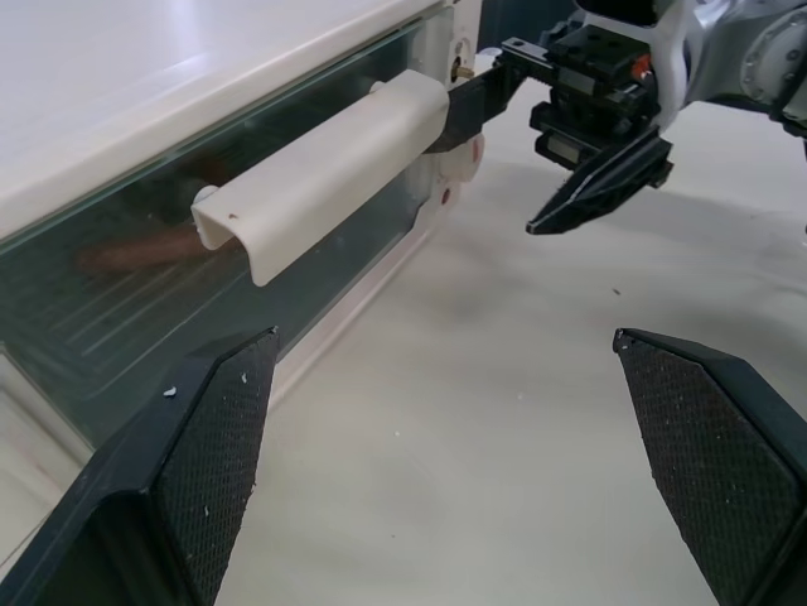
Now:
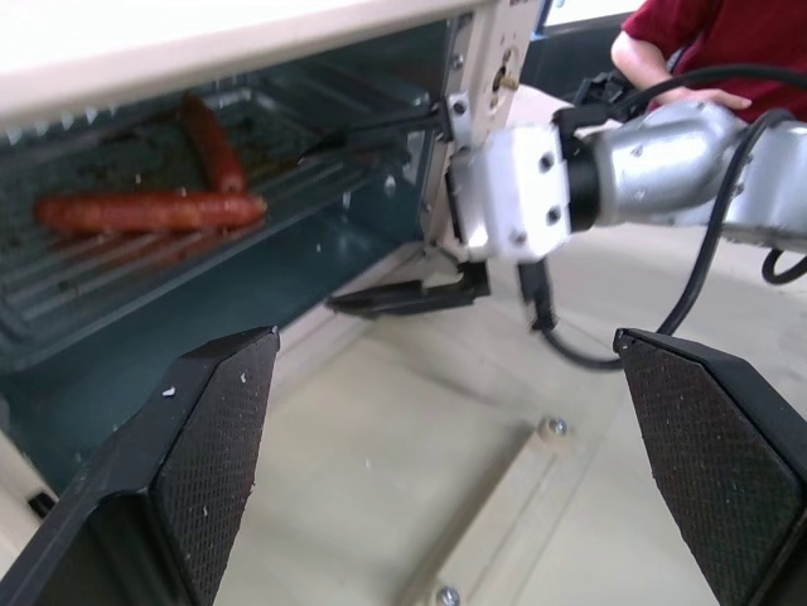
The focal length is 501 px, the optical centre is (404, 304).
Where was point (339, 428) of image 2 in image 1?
[368, 406]
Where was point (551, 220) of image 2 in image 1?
moved
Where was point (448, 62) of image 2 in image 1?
[410, 65]
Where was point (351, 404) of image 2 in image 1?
[374, 384]
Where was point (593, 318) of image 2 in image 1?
[581, 271]
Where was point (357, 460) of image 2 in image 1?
[388, 430]
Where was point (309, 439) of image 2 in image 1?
[343, 420]
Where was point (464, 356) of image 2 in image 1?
[468, 325]
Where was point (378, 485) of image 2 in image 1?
[410, 448]
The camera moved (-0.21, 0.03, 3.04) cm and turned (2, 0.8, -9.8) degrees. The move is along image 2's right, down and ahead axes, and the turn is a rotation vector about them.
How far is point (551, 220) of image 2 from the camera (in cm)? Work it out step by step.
Same point in image 1: it moved, so can't triangulate
Depth ≈ 20.6 cm
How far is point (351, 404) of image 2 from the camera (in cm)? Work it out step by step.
Same point in image 1: (374, 384)
Lens distortion: small
Without the rotation = (374, 384) rotated by (-2, -0.8, 9.8) degrees = (352, 395)
Disparity in y = 395 - 404 = -9 px, too small to triangulate
Depth ≈ 26.9 cm
